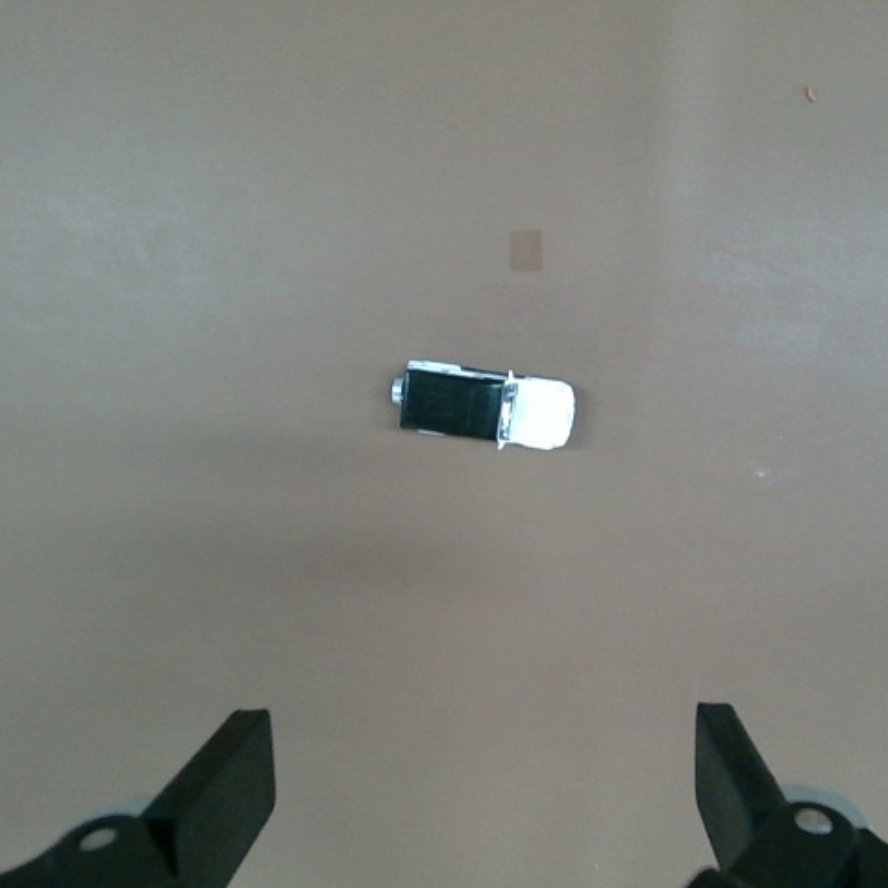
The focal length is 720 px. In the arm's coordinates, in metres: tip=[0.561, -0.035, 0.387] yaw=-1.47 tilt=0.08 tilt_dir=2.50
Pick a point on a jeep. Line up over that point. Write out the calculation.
Jeep: pixel (487, 406)
Going straight down, the gripper lands at: (549, 455)
Offset right in the picture ≈ -0.043 m
Offset up in the picture ≈ 0.042 m
Picture right, in the arm's axes = (cos(yaw), sin(yaw)) = (cos(-1.47), sin(-1.47)) = (0.101, -0.995)
Picture up, in the arm's axes = (-sin(yaw), cos(yaw)) = (0.995, 0.101)
Move = offset right × picture right + offset up × picture up = -0.043 × (0.101, -0.995) + 0.042 × (0.995, 0.101) = (0.037, 0.047) m
Target = tip + move = (0.561, -0.035) + (0.037, 0.047) = (0.598, 0.012) m
Length of the move = √(0.037² + 0.047²) = 0.060 m
Lined up before moving (within 0.02 m)? 0.060 ≥ 0.02, so no
